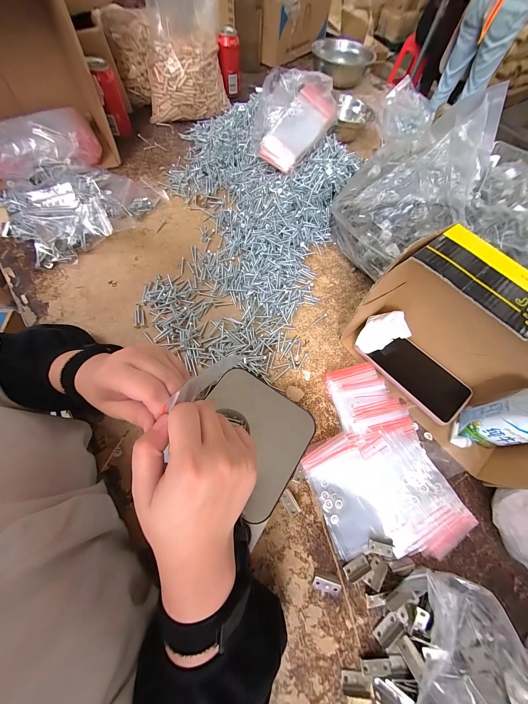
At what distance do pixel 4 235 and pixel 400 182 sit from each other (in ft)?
2.13

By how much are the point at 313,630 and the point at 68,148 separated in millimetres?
836

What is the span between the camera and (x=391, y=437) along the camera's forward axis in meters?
0.32

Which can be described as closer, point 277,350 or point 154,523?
point 154,523

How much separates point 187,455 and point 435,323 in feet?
1.23

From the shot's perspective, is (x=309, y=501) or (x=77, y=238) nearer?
(x=309, y=501)

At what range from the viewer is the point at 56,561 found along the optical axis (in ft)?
0.60

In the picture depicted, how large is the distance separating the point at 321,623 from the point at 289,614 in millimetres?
35

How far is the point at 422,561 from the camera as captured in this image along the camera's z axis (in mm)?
281

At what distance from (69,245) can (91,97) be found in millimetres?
304

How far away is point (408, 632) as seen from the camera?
24.9 centimetres

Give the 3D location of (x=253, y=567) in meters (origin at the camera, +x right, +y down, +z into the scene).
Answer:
(-0.012, 0.242, 0.266)

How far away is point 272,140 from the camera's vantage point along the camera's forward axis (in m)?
0.46

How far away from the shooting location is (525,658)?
20.5cm

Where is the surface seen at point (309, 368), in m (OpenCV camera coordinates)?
(0.071, 0.026, 0.371)

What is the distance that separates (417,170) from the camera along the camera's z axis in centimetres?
30.3

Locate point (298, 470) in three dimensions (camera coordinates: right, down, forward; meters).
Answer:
(0.044, 0.153, 0.306)

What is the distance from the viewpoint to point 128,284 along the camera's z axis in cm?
40.5

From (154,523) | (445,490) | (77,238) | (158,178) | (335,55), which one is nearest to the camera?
(154,523)

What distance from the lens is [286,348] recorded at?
37.9 cm

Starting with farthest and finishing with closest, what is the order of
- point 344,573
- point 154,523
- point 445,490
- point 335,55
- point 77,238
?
point 335,55 → point 77,238 → point 445,490 → point 344,573 → point 154,523

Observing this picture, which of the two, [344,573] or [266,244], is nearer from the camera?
[344,573]

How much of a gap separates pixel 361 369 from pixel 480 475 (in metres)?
0.20
